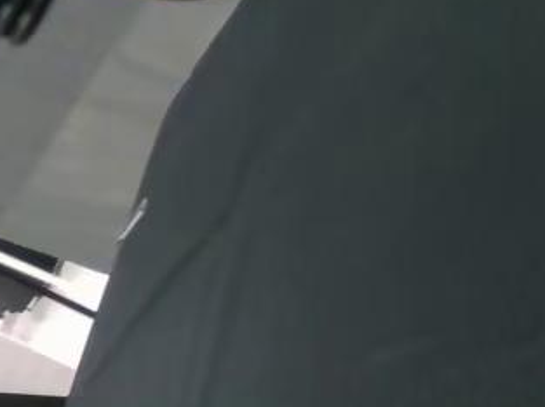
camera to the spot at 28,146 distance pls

approx. 2.215m

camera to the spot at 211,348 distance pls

approx. 0.490m

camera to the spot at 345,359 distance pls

approx. 0.353m

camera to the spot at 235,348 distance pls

approx. 0.457m

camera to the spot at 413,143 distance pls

approx. 0.392m

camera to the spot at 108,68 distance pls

approx. 2.014m

